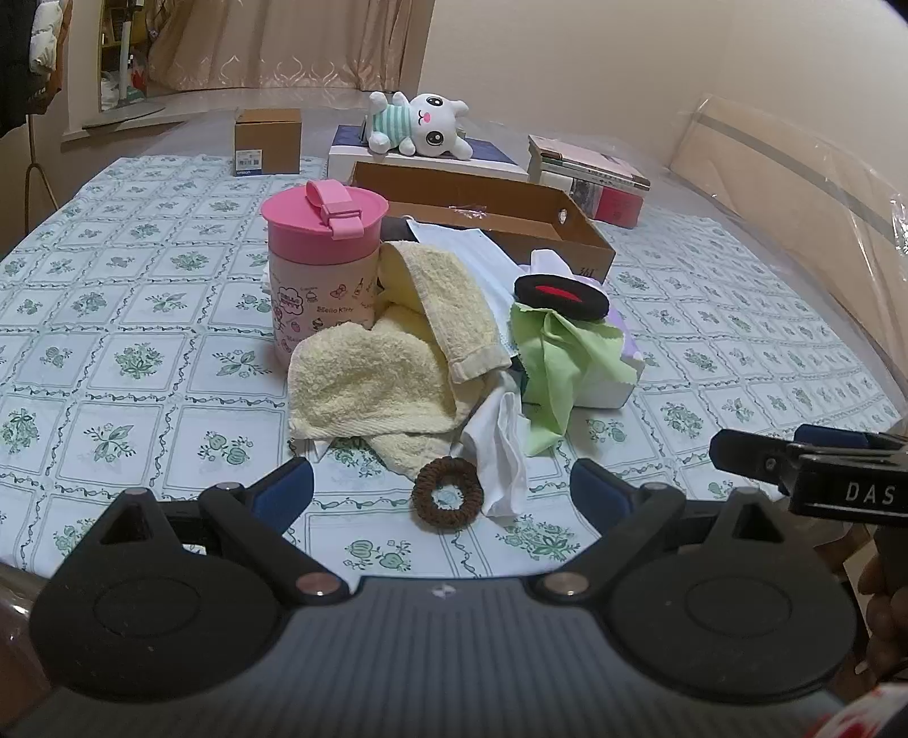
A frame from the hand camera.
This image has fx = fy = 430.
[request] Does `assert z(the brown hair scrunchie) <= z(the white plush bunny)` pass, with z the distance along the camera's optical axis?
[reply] yes
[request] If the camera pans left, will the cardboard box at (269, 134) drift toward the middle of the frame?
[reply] yes
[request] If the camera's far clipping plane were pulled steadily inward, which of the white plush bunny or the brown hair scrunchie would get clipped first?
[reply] the white plush bunny
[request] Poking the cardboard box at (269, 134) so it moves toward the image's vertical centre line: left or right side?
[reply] left
